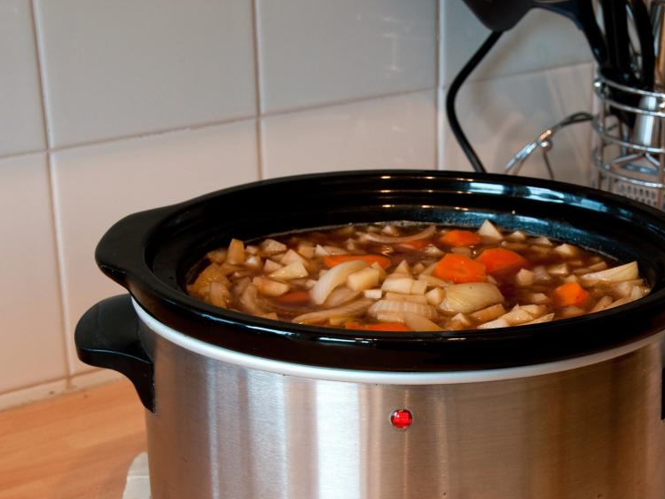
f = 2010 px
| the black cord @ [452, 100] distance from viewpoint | 1.47 meters |
